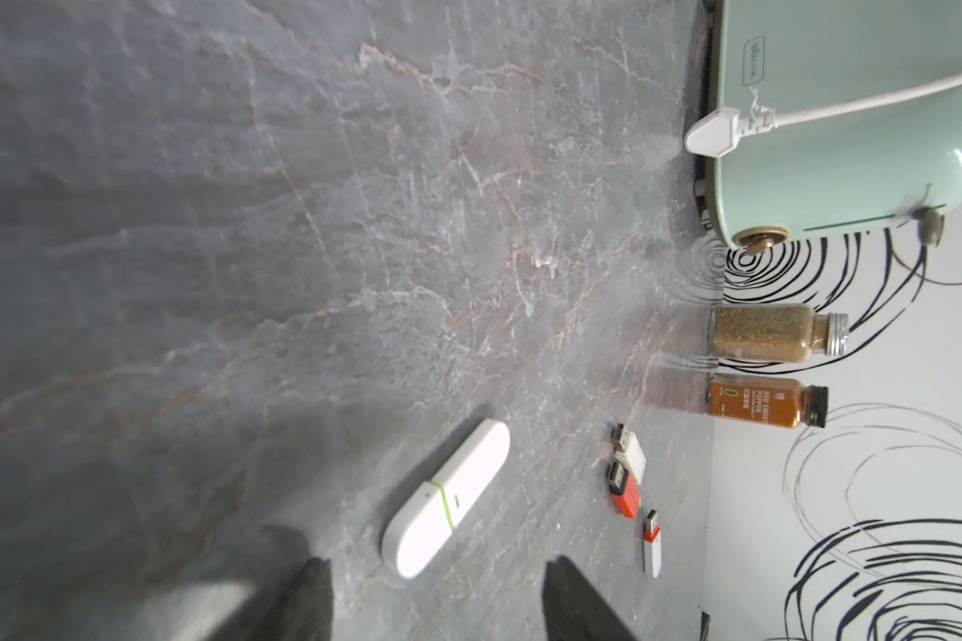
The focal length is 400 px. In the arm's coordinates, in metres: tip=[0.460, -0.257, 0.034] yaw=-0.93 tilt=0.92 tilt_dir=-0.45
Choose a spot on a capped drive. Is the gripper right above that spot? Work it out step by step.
Capped drive: at (447, 498)
Where the gripper would land: (381, 542)
Gap right in the image ≈ 0.023 m
Gap up in the image ≈ 0.005 m
Image right, in the arm's axes = (cos(yaw), sin(yaw)) = (cos(-0.93), sin(-0.93)) = (0.598, -0.802)
Image up, in the arm's axes = (-sin(yaw), cos(yaw)) = (0.802, 0.598)
Move = gap right × image right + gap up × image up = 0.023 × (0.598, -0.802) + 0.005 × (0.802, 0.598) = (0.018, -0.015) m
Goal = tip + move = (0.460, -0.257) + (0.018, -0.015) = (0.478, -0.272) m
Length of the move = √(0.018² + (-0.015)²) = 0.023 m
Lined up (within 0.02 m)? 0.023 ≥ 0.02, so no
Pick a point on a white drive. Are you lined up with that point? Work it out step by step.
White drive: at (631, 451)
Where the gripper would land: (381, 542)
Gap right in the image ≈ 0.202 m
Gap up in the image ≈ -0.028 m, ignoring height (the point only appears above the landing spot because of the viewpoint)
Image right, in the arm's axes = (cos(yaw), sin(yaw)) = (cos(-0.93), sin(-0.93)) = (0.598, -0.802)
Image up, in the arm's axes = (-sin(yaw), cos(yaw)) = (0.802, 0.598)
Move = gap right × image right + gap up × image up = 0.202 × (0.598, -0.802) + (-0.028) × (0.802, 0.598) = (0.098, -0.179) m
Goal = tip + move = (0.460, -0.257) + (0.098, -0.179) = (0.558, -0.436) m
Length of the move = √(0.098² + (-0.179)²) = 0.204 m
Lined up (within 0.02 m)? 0.204 ≥ 0.02, so no
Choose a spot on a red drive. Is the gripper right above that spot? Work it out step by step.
Red drive: at (624, 490)
Where the gripper would land: (381, 542)
Gap right in the image ≈ 0.190 m
Gap up in the image ≈ -0.048 m, ignoring height (the point only appears above the landing spot because of the viewpoint)
Image right, in the arm's axes = (cos(yaw), sin(yaw)) = (cos(-0.93), sin(-0.93)) = (0.598, -0.802)
Image up, in the arm's axes = (-sin(yaw), cos(yaw)) = (0.802, 0.598)
Move = gap right × image right + gap up × image up = 0.190 × (0.598, -0.802) + (-0.048) × (0.802, 0.598) = (0.075, -0.181) m
Goal = tip + move = (0.460, -0.257) + (0.075, -0.181) = (0.535, -0.438) m
Length of the move = √(0.075² + (-0.181)²) = 0.196 m
Lined up (within 0.02 m)? 0.196 ≥ 0.02, so no
